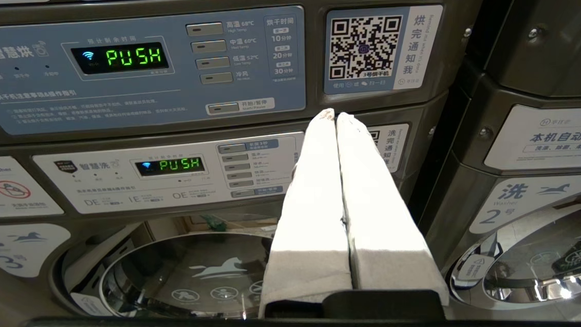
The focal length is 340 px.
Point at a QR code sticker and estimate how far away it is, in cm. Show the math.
Pixel: (364, 38)
Edge pixels: (330, 48), (397, 47)
Span in the image = sqrt((397 - 330)^2 + (48 - 47)^2) = 67 px
Real span: about 6.4 cm
Depth = focal length * real span / span in the image = 340 * 6.4 / 67 = 32.5 cm
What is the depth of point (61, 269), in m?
0.560
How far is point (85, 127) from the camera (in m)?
0.328
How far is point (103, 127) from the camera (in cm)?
32.9
